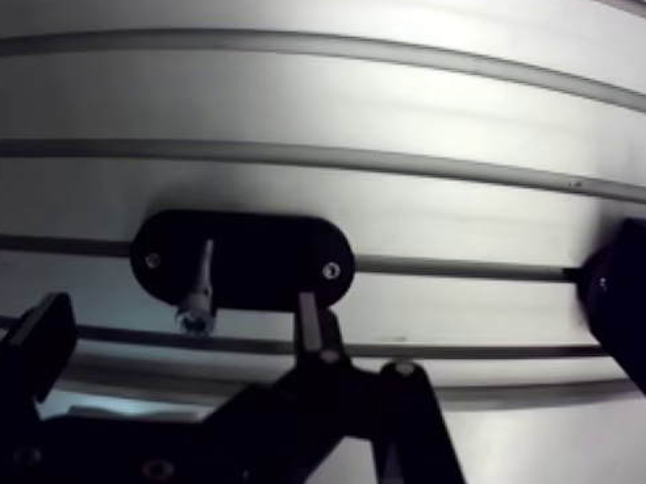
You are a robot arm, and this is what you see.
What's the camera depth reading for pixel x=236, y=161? around 22.1 cm
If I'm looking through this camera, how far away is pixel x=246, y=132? around 21.4 cm
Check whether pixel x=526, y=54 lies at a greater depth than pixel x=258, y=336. no
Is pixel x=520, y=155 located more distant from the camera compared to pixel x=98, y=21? yes
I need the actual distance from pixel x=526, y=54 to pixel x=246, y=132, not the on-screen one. around 13.5 cm
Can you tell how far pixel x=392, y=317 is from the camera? around 25.4 cm
